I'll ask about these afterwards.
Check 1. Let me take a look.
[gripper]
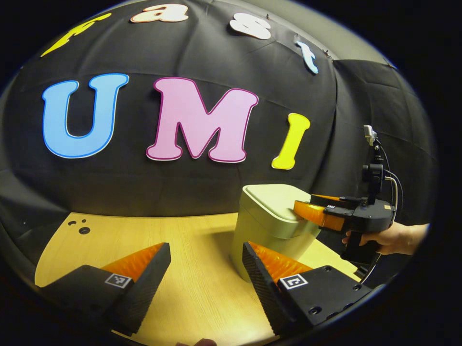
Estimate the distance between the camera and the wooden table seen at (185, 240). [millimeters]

498

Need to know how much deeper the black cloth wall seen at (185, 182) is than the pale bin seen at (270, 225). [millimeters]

256

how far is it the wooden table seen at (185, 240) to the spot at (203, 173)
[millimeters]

291

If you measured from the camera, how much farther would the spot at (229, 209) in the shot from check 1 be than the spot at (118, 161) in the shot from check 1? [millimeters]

290

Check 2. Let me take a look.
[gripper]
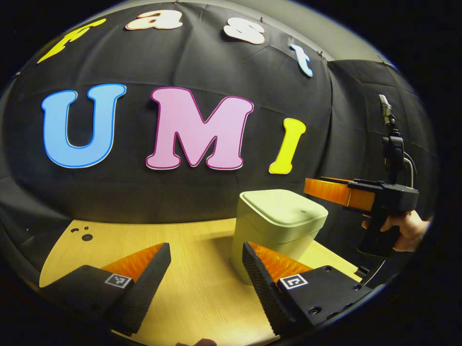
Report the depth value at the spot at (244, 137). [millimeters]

573

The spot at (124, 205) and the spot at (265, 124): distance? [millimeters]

663

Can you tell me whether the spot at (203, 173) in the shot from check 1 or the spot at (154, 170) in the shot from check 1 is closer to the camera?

spot at (154, 170) in the shot from check 1

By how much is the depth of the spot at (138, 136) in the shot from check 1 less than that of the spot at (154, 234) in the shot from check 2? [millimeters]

129

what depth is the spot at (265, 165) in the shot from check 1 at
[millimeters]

652

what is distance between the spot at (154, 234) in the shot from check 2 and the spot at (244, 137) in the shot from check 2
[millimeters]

569

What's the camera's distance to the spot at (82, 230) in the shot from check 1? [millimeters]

347

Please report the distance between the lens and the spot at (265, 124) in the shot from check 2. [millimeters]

595

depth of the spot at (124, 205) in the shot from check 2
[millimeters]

473

